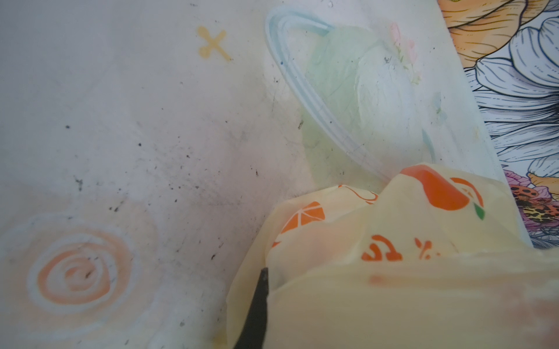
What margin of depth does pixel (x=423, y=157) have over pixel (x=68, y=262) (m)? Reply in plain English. 0.166 m behind.
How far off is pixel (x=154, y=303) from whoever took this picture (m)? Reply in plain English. The camera is 0.103 m from pixel (x=154, y=303).
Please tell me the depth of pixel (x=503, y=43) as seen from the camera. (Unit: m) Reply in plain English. 0.295 m from the camera.
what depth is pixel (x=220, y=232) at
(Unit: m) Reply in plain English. That's 0.121 m.
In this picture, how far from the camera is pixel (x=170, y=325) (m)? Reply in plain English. Depth: 0.106 m.
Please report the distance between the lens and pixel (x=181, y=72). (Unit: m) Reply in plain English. I'd estimate 0.115 m.
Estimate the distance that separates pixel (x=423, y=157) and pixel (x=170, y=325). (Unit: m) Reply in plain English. Best guess: 0.306 m.
